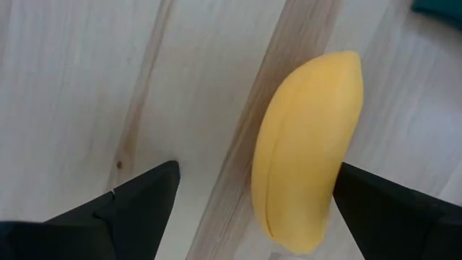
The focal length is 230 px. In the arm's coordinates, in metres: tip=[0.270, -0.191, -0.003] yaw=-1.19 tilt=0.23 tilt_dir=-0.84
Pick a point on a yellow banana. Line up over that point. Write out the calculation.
Yellow banana: pixel (303, 152)
Where the gripper would land: (254, 172)
Gap right in the picture ≈ 0.011 m
Gap up in the picture ≈ 0.018 m
Picture right, in the arm's axes = (cos(yaw), sin(yaw)) = (cos(-1.19), sin(-1.19)) = (0.372, -0.928)
Picture up, in the arm's axes = (-sin(yaw), cos(yaw)) = (0.928, 0.372)
Move = gap right × picture right + gap up × picture up = 0.011 × (0.372, -0.928) + 0.018 × (0.928, 0.372) = (0.021, -0.004) m
Goal = tip + move = (0.270, -0.191) + (0.021, -0.004) = (0.291, -0.195) m
Length of the move = √(0.021² + (-0.004)²) = 0.021 m
Lined up before moving (within 0.02 m)? 0.021 ≥ 0.02, so no
